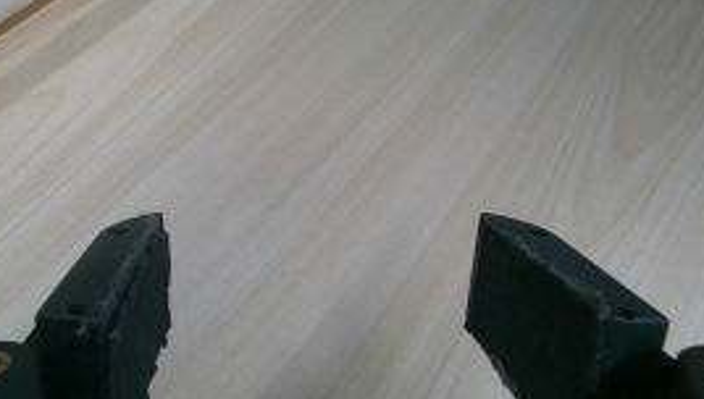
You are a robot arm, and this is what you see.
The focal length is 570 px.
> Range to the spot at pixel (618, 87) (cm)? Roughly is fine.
23 centimetres
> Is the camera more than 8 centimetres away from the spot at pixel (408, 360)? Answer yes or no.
yes
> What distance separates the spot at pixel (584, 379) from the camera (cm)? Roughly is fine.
8 centimetres
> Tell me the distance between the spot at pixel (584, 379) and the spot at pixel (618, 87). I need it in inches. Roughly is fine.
7 inches
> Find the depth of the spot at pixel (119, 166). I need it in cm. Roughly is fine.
17 centimetres
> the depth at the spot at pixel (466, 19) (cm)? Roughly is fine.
24 centimetres
